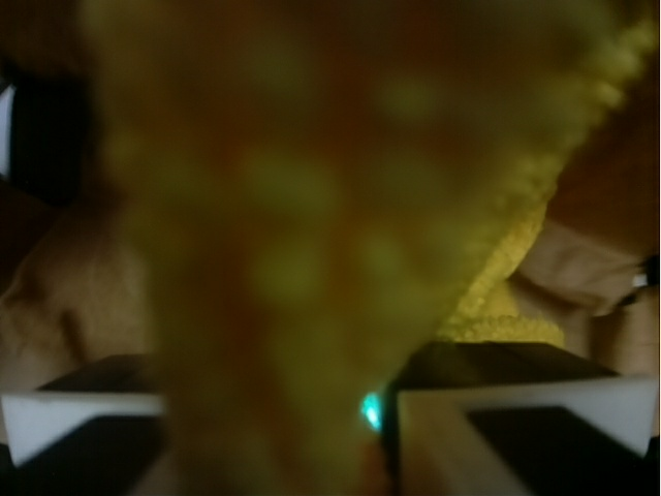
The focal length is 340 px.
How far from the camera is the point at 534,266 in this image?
3.61 inches

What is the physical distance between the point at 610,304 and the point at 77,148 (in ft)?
0.452

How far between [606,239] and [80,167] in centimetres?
13.4

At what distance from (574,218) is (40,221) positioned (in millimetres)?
134

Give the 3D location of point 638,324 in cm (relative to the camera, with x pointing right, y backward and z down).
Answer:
(8.6, -8.1, 1.9)

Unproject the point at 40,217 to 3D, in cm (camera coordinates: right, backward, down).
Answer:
(-6.7, -7.9, -0.9)

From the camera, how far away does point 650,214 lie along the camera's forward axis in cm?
7.1

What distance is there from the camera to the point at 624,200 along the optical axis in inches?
2.89

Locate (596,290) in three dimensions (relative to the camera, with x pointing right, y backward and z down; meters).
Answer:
(0.073, -0.082, 0.010)

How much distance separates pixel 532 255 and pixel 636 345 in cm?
3.7

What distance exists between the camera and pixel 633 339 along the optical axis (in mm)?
82

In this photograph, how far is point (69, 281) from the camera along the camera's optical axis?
72mm

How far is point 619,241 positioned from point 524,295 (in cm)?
2.8

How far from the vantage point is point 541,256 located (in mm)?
91

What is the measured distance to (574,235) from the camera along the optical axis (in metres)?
0.086

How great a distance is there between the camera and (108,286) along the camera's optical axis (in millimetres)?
76

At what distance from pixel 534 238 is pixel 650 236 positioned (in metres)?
0.027

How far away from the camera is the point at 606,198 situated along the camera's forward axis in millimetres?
76
